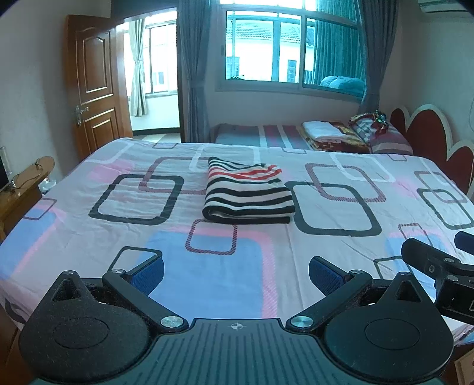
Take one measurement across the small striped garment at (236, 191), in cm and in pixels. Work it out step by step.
Actual size: about 23.3 cm
Edges: (206, 188), (292, 198)
Size in pixels = sqrt((292 - 206)^2 + (198 - 188)^2) = 87 px
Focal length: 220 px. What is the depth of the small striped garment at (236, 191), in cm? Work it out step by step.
Distance from the camera = focal length * actual size / size in pixels = 220 * 23.3 / 87 = 58.9 cm
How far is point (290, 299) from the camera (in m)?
0.36
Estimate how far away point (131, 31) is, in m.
2.65
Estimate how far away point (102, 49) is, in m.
1.50
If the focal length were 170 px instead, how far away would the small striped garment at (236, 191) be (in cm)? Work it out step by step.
Distance from the camera = focal length * actual size / size in pixels = 170 * 23.3 / 87 = 45.5 cm
